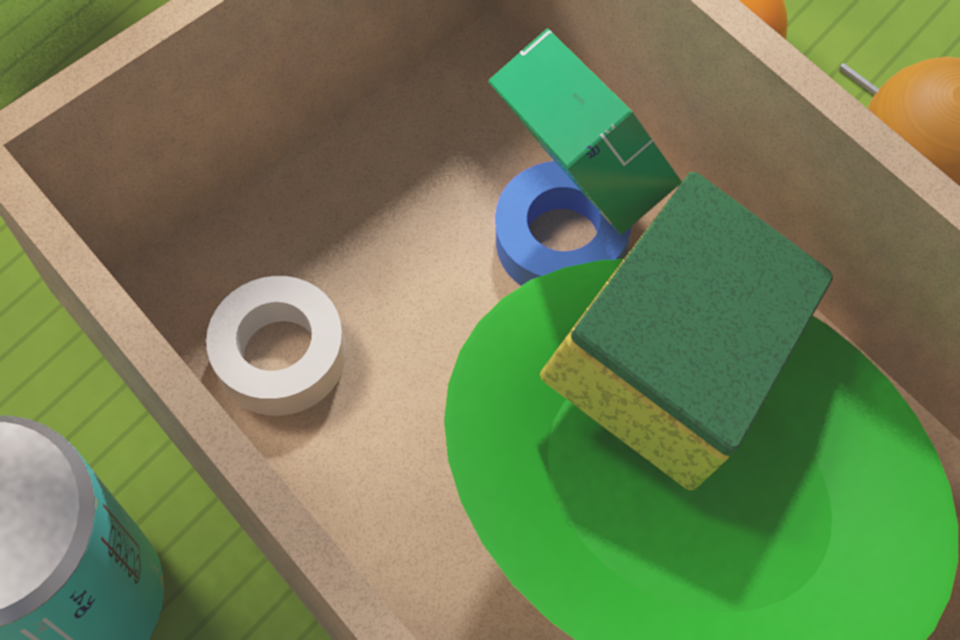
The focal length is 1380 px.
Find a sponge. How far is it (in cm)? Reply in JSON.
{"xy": [690, 332], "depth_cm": 47.8}
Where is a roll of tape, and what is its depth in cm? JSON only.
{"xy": [260, 312], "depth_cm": 58.8}
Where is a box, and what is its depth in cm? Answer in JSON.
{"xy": [586, 131], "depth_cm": 50.0}
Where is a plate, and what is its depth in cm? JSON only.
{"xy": [721, 550], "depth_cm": 48.1}
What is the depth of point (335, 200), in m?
0.626
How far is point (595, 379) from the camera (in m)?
0.468
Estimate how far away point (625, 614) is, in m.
0.446
